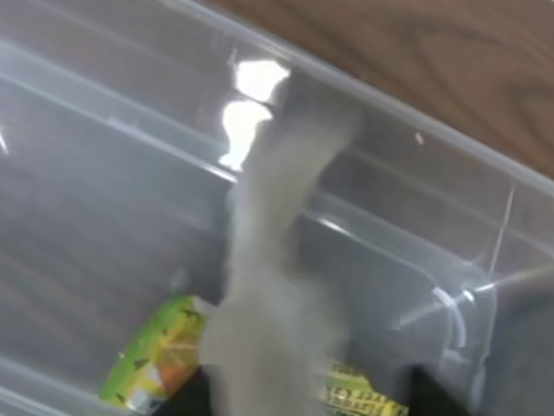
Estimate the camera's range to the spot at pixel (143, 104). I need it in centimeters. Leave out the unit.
26.3
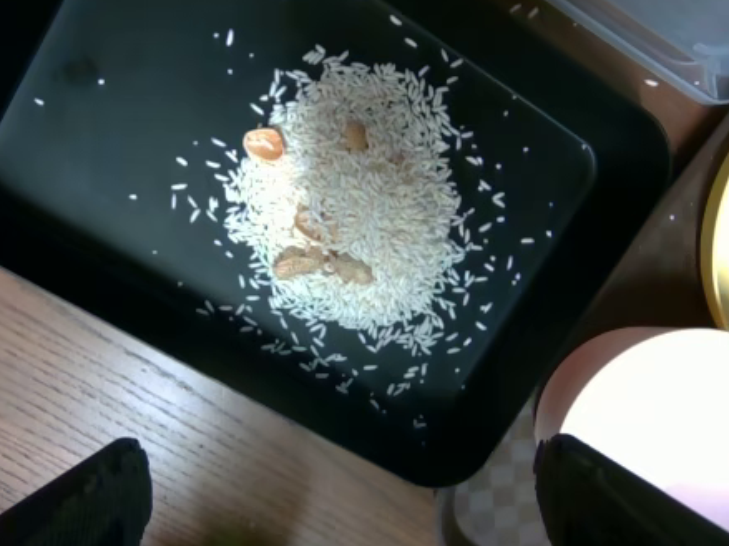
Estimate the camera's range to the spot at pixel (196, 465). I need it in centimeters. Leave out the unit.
26.8
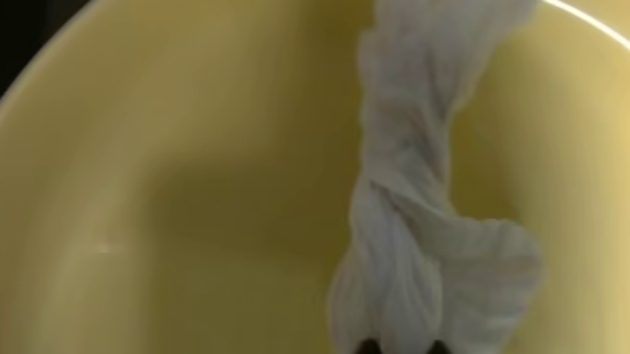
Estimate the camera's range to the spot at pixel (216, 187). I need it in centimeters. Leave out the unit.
11.5
